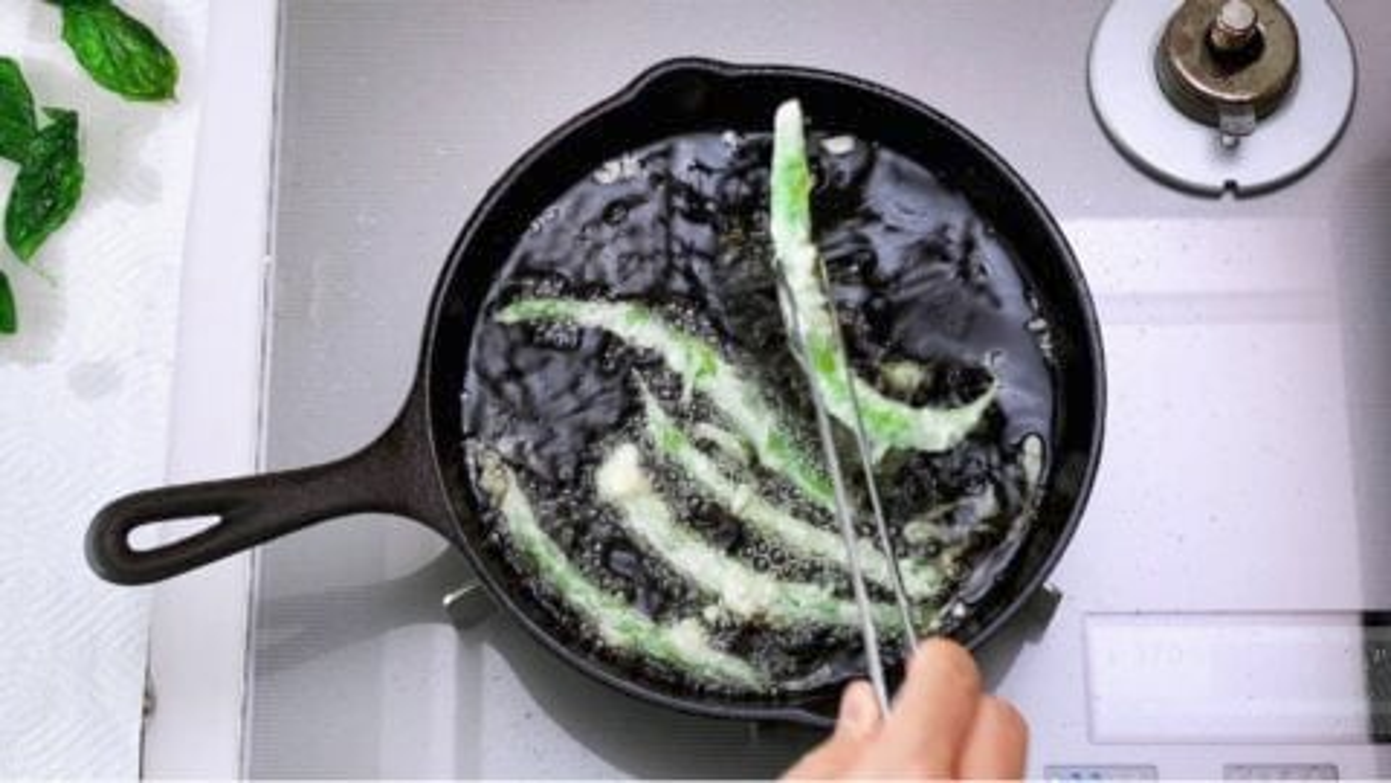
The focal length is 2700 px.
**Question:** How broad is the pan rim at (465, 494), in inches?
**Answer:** 8.6 in.

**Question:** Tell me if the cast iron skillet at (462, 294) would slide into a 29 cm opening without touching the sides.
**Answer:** Yes.

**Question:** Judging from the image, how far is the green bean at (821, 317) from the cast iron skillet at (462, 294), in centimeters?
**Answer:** 12.0 cm.

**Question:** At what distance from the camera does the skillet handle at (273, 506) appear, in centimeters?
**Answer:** 84.8 cm.

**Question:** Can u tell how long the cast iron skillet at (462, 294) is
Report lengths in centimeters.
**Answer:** 33.5 cm.

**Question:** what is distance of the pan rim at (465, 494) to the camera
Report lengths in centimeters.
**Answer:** 88.7 cm.

